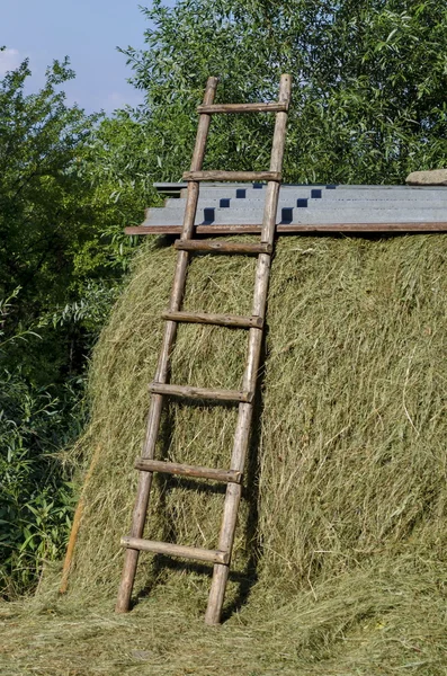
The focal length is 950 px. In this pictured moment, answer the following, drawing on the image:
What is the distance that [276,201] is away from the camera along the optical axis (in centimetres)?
704

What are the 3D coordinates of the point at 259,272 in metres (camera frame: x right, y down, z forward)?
(0.26, -0.48, 6.87)

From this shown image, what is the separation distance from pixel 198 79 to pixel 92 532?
346 inches

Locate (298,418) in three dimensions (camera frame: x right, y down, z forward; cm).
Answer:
(53, 56, 662)

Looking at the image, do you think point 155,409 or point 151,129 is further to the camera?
point 151,129

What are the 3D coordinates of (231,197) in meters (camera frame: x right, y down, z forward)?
(0.06, -1.12, 7.55)

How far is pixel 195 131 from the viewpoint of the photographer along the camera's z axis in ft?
45.7

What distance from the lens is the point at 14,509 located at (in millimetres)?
7938

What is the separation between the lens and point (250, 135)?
13.8 meters

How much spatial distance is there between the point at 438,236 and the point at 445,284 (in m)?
0.41

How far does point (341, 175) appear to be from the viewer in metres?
13.9

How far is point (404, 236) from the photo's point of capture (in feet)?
23.1

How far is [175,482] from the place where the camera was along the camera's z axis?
6.92 metres

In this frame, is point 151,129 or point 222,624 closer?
point 222,624

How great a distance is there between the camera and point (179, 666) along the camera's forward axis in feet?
18.4

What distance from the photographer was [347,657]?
5.67 m

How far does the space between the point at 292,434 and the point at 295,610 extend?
1.19 meters

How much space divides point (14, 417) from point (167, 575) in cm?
254

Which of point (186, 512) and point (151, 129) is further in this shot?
point (151, 129)

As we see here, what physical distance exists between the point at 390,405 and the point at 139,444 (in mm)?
1865

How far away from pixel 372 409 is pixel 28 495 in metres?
3.29
